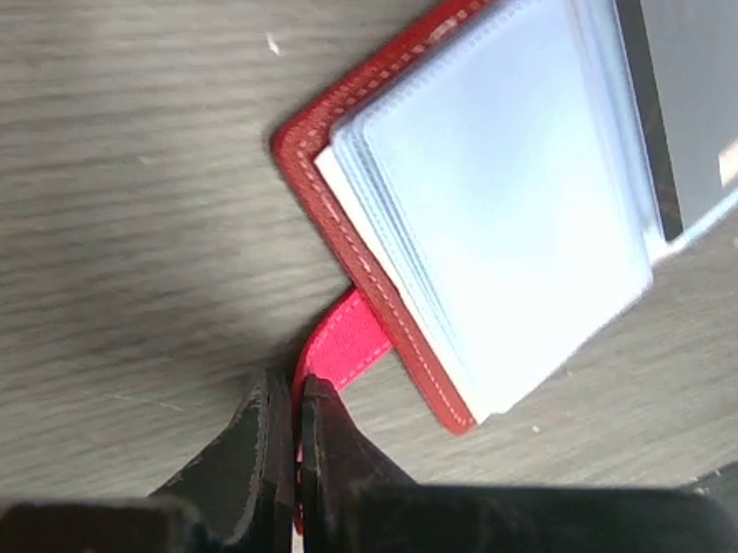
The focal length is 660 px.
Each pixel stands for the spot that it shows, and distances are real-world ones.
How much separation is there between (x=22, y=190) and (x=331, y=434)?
68mm

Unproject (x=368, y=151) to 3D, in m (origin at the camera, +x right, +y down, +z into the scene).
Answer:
(0.000, -0.026, 0.138)

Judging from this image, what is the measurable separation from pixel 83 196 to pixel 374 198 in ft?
0.20

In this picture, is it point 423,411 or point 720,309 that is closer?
point 423,411

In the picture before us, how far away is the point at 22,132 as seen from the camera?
0.11 metres

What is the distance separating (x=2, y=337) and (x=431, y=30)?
105 mm

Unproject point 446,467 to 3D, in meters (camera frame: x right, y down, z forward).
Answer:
(0.023, 0.057, 0.193)

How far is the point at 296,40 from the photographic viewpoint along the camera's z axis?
0.414 feet

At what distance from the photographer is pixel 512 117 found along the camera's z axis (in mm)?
154

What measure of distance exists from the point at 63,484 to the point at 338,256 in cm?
7.7

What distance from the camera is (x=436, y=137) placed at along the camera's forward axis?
0.477ft

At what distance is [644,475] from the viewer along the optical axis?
0.833ft

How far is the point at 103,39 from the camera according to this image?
0.11 m

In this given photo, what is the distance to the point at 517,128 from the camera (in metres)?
0.16

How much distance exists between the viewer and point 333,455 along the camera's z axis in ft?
0.31

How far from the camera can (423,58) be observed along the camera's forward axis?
13.9cm

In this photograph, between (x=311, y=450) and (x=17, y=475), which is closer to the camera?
(x=311, y=450)

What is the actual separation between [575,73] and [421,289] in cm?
6.2

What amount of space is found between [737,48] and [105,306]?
170 millimetres

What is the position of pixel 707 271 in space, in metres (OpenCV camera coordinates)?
(0.111, -0.001, 0.225)

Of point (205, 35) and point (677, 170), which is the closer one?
point (205, 35)

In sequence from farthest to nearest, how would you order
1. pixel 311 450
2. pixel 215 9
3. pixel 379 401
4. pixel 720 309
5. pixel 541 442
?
pixel 720 309 → pixel 541 442 → pixel 379 401 → pixel 215 9 → pixel 311 450

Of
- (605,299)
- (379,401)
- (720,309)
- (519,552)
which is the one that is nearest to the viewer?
(519,552)
